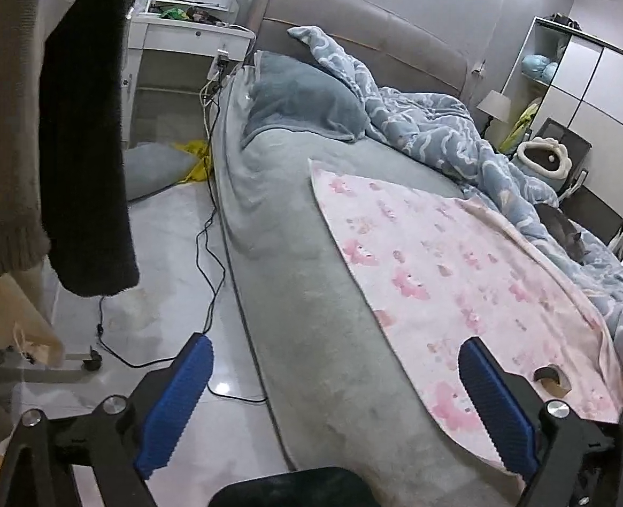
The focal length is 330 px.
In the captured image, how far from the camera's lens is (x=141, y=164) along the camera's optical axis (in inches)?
45.48

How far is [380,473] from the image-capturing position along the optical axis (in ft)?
1.056

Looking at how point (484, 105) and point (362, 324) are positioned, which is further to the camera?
point (484, 105)

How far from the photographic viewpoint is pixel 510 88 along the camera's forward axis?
7.123 feet

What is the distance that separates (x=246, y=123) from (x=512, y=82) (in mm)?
2469

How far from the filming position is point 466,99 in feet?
6.538

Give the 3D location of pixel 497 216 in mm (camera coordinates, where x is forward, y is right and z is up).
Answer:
(723, 461, 92)

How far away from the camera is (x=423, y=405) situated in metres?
0.323

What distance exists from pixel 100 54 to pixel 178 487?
71.6cm

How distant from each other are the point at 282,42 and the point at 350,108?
2.100 ft

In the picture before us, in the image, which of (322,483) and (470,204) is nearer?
(322,483)

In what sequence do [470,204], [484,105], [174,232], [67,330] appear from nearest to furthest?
[67,330] → [470,204] → [174,232] → [484,105]

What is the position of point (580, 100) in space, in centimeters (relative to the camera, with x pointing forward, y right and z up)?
(163.0, 198.0, 114.3)

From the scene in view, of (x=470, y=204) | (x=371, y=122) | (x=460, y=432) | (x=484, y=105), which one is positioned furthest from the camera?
(x=484, y=105)

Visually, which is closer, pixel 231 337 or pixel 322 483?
pixel 322 483

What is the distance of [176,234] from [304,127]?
55.7cm

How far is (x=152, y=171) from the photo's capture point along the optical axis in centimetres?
117.9

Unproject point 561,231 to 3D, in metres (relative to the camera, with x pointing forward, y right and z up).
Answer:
(0.889, 0.852, 0.074)

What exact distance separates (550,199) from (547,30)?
6.265 feet

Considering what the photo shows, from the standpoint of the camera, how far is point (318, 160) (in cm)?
76.4

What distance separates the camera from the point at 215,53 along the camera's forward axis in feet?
3.968

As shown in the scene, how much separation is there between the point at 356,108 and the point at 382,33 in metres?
0.926

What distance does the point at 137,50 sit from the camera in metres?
1.057
